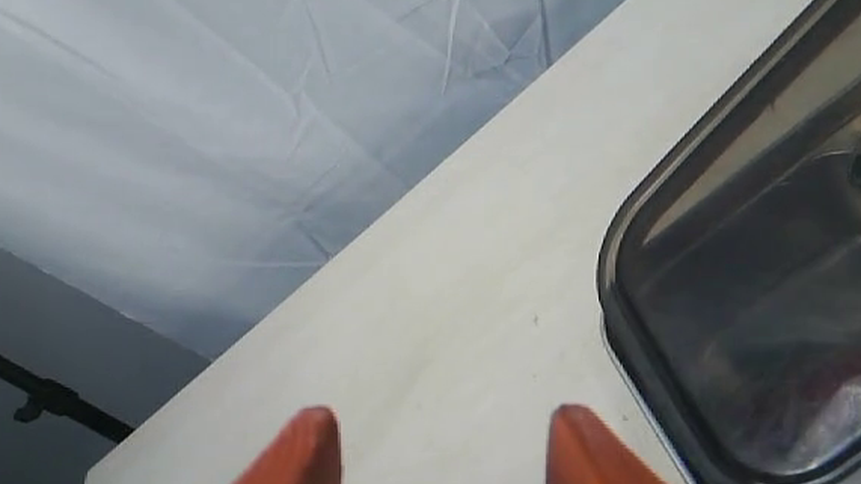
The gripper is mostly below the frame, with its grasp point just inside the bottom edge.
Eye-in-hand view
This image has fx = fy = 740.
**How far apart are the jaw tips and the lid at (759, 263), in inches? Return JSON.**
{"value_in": 10.2}

